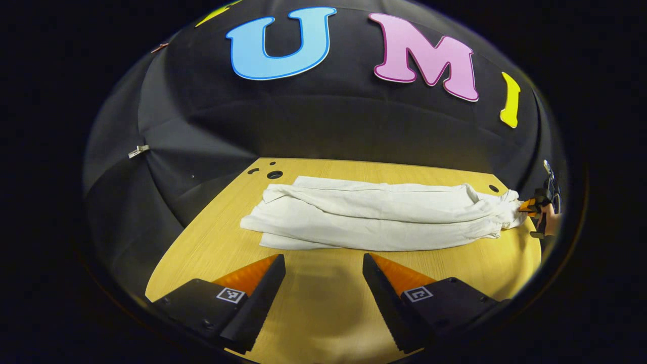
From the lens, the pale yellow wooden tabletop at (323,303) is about 18.3 centimeters away.
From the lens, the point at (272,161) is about 60.8 centimeters away.
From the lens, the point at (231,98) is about 39.5 centimeters away.
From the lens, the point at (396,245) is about 26.9 centimeters away.
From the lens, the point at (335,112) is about 42.1 centimeters away.
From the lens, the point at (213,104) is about 40.5 centimeters away.
